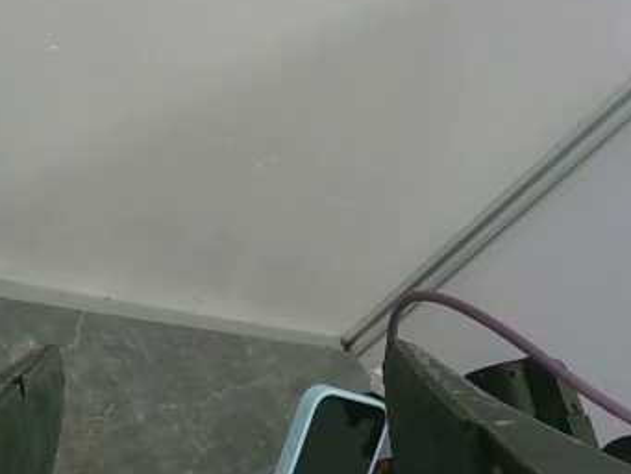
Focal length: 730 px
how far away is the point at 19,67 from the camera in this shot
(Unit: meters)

0.460 m

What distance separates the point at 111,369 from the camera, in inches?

22.9 in

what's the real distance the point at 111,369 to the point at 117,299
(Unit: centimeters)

10.4 cm

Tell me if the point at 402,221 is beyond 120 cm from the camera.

no

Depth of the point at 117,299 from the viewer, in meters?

0.670 m

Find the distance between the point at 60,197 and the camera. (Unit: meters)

0.555 m

